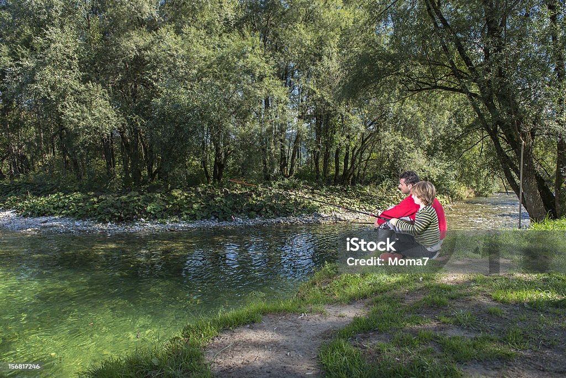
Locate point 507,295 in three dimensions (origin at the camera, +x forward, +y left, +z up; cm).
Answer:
(457, -302, -144)

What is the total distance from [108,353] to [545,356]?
203 inches

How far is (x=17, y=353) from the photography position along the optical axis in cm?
475

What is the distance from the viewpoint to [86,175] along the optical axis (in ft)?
69.2

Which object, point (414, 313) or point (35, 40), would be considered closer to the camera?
point (414, 313)

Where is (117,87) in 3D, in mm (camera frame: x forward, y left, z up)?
(20703, 10118, 6199)

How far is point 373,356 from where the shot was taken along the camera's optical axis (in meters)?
3.40

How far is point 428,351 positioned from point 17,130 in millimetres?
30151

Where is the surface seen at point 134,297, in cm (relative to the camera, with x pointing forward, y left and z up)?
(702, 308, -225)

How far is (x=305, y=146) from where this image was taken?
24453 millimetres

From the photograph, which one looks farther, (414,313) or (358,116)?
(358,116)

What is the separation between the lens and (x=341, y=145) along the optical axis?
2311cm

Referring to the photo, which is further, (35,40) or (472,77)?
(35,40)

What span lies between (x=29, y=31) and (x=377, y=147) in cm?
2181

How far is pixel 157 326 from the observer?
564 centimetres

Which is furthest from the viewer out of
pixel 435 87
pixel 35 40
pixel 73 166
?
pixel 73 166

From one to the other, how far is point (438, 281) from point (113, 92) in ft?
67.0

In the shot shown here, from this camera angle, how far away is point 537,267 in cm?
609

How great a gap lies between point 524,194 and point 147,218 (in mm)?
15590

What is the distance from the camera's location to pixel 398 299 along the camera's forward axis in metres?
4.98

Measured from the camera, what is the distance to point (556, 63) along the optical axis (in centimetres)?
923

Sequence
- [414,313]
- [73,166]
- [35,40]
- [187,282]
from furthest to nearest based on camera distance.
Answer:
1. [73,166]
2. [35,40]
3. [187,282]
4. [414,313]

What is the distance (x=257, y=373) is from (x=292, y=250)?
8.22 m
